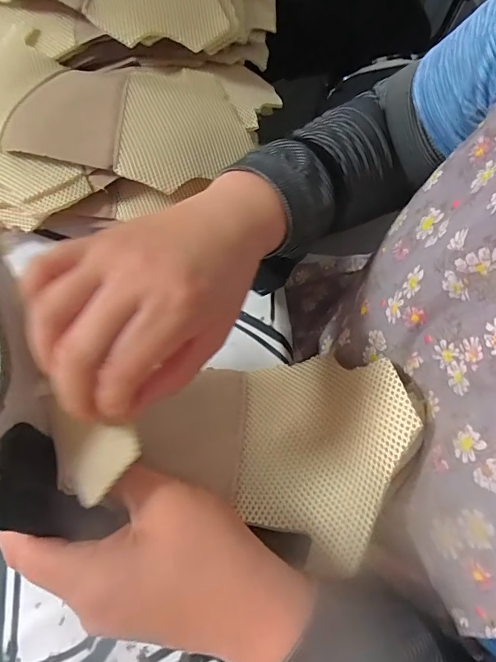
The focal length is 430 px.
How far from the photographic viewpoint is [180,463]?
282mm

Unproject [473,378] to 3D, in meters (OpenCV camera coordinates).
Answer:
(0.121, 0.024, 0.235)

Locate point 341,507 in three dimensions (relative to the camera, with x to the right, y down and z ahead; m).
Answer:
(0.057, 0.105, 0.276)

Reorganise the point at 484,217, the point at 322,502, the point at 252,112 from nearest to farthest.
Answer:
1. the point at 484,217
2. the point at 322,502
3. the point at 252,112

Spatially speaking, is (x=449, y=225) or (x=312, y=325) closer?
(x=449, y=225)

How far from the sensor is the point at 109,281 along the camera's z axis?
0.194 metres

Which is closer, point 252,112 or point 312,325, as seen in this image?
point 252,112

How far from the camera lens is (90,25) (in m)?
0.391

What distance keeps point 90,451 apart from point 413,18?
1099 millimetres

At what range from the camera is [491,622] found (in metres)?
0.217

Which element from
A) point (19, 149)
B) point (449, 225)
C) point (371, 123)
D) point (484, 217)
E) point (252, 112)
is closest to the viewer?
point (484, 217)

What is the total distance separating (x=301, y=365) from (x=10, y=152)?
31.1cm

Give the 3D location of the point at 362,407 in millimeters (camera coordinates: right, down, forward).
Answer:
(74, 48, 288)

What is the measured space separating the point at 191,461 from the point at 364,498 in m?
0.108

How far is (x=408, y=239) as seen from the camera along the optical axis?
0.281m

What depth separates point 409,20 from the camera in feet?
2.915

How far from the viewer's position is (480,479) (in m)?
0.224

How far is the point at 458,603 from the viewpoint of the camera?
0.241m

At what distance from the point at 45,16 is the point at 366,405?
1.591 feet

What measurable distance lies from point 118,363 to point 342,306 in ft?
0.754

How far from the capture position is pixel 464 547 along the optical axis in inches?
9.13

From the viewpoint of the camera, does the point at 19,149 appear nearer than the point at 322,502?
No

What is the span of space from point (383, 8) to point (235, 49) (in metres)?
0.625
